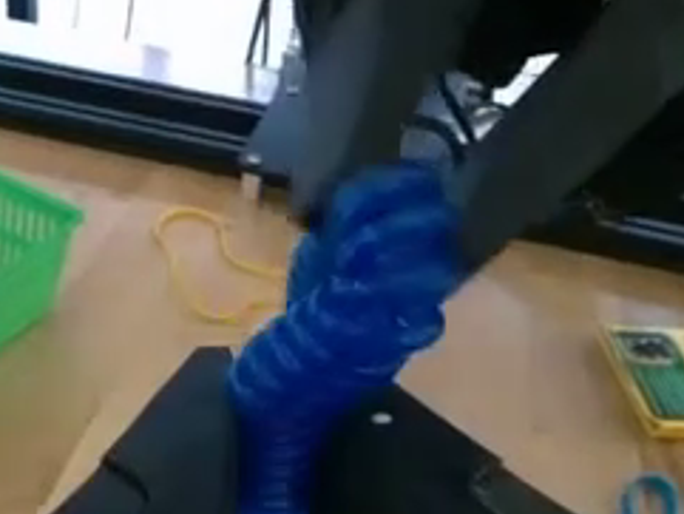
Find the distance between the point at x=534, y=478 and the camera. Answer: 416 millimetres
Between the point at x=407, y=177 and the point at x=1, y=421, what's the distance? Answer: 343 millimetres
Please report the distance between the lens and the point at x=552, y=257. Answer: 567 millimetres
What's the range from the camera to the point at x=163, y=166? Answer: 583 millimetres
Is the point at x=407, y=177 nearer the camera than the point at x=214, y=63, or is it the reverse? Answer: the point at x=407, y=177
